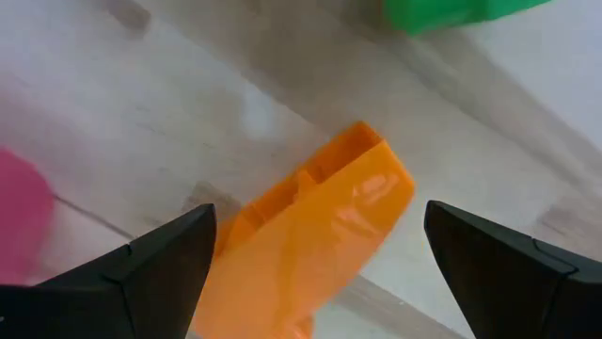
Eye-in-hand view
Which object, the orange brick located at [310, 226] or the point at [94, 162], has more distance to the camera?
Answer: point at [94, 162]
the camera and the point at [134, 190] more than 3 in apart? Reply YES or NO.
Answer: YES
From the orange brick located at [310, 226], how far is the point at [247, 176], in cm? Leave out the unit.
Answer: 4.0
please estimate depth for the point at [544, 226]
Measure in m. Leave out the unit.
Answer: 0.139
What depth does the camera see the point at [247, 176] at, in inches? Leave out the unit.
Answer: 5.1
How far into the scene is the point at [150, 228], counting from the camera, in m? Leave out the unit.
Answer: 0.138
